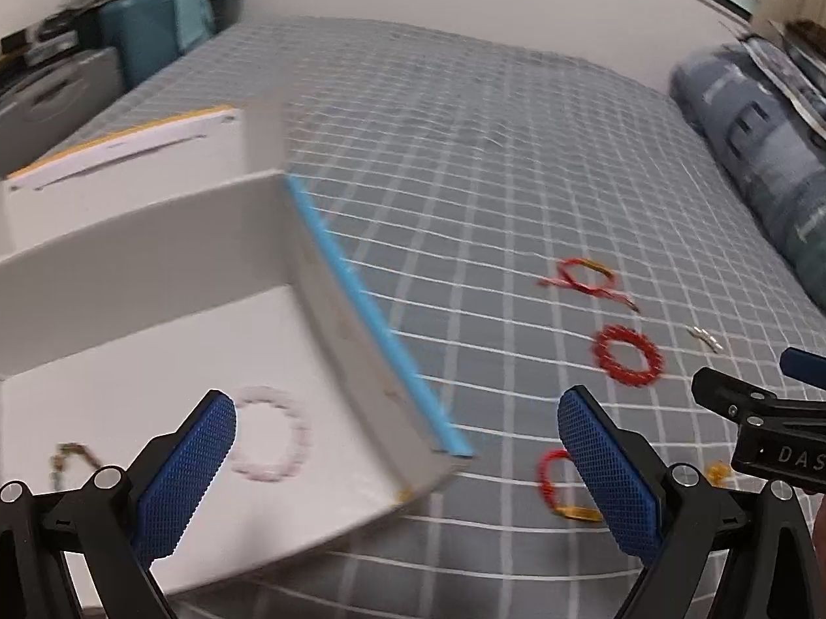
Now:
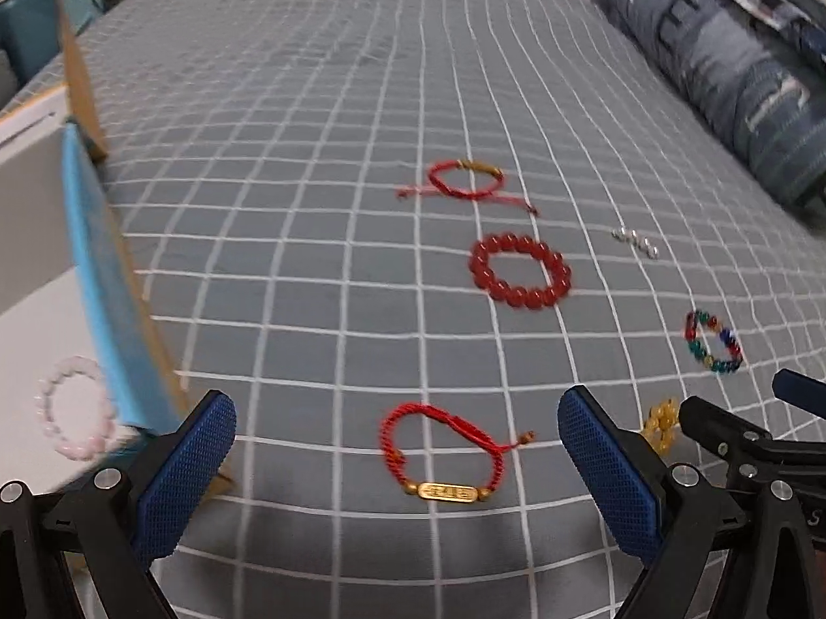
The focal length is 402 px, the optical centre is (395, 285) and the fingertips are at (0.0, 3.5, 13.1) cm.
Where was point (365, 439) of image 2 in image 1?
[527, 474]
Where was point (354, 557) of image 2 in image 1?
[517, 560]
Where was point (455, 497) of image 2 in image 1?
[588, 517]
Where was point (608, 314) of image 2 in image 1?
[685, 394]
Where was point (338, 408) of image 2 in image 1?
[508, 450]
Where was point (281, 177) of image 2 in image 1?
[442, 251]
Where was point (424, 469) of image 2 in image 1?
[567, 497]
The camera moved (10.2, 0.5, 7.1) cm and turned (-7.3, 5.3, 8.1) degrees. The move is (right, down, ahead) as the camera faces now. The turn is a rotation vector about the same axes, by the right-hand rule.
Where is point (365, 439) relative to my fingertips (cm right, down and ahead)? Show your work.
Same point in image 1: (527, 474)
Lens distortion: too large to triangulate
Estimated depth ≈ 20.6 cm
Right of the camera ≈ -1.6 cm
Down from the camera ≈ 8.3 cm
From the fingertips = (right, down, depth) - fingertips = (-1.6, 8.3, 20.6) - (0.0, 3.5, 13.1) = (-1.6, 4.8, 7.5) cm
Between the fingers? no
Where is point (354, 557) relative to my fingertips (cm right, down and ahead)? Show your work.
Same point in image 1: (517, 560)
Lens distortion: too large to triangulate
Estimated depth ≈ 16.3 cm
Right of the camera ≈ -2.0 cm
Down from the camera ≈ 13.3 cm
From the fingertips = (right, down, depth) - fingertips = (-2.0, 13.3, 16.3) - (0.0, 3.5, 13.1) = (-2.0, 9.8, 3.2) cm
Between the fingers? no
